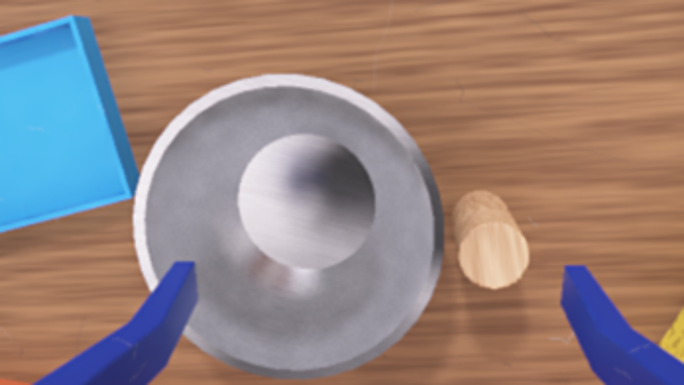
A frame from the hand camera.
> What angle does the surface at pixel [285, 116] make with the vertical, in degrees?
42°
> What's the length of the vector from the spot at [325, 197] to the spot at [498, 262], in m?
0.063m
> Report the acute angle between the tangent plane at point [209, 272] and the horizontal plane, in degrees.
60°
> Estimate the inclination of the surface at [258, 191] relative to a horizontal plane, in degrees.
0°
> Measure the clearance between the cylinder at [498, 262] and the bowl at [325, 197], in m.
0.004m
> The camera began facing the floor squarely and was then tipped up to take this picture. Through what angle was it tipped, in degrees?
15°
